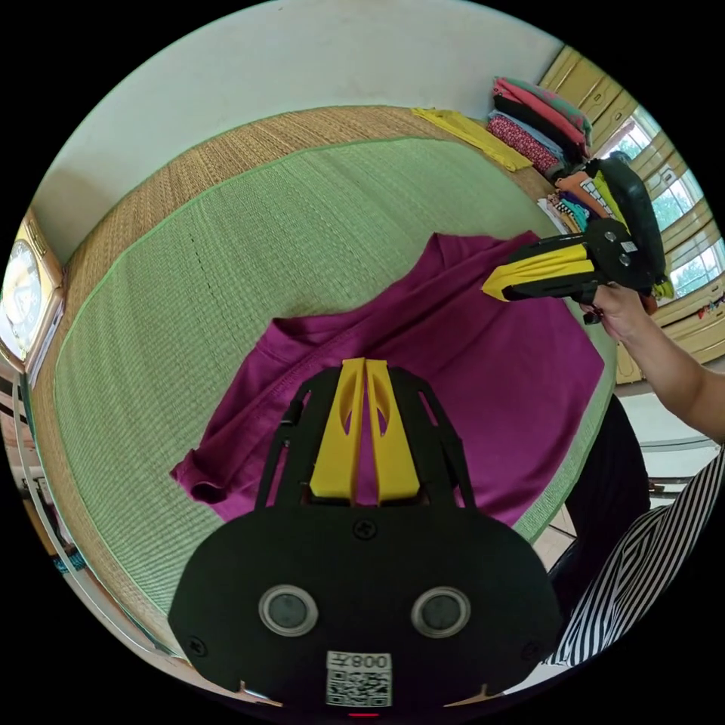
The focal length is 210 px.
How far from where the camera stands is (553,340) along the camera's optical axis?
0.740ft

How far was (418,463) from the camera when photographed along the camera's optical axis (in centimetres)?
6.9

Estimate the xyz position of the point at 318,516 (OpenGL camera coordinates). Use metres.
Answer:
(-0.013, -0.040, -0.049)

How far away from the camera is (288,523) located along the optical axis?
0.047 meters

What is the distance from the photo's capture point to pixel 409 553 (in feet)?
0.133

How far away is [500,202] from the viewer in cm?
29.8

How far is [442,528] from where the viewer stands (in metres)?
0.046

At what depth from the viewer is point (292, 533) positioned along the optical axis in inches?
1.75

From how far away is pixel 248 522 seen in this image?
4.5 cm

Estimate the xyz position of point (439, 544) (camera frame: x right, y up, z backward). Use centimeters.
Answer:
(1.9, -4.5, -4.2)

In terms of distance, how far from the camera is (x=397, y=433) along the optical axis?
0.080 meters

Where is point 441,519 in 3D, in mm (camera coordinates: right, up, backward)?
(21, -41, -48)
